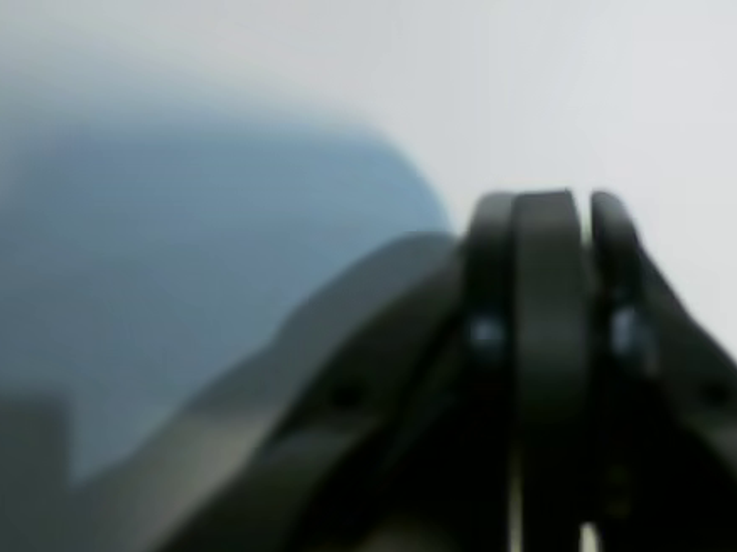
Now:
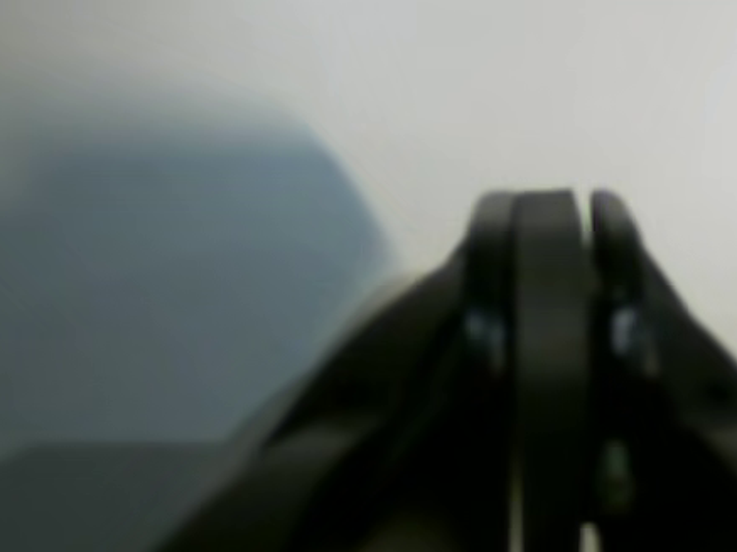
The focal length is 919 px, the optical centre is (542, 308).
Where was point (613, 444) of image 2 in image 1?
on the gripper
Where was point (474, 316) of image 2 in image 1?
on the gripper
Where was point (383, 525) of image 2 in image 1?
on the gripper
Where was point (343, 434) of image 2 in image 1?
on the gripper
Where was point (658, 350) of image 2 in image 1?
on the gripper
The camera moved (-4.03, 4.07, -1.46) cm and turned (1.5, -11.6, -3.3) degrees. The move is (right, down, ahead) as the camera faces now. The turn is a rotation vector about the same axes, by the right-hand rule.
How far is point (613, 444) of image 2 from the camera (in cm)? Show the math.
Match in image 1: it moves with the camera, so can't triangulate
Estimated depth ≈ 9.4 cm
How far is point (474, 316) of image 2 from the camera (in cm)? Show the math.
Match in image 1: it moves with the camera, so can't triangulate
Estimated depth ≈ 9.3 cm
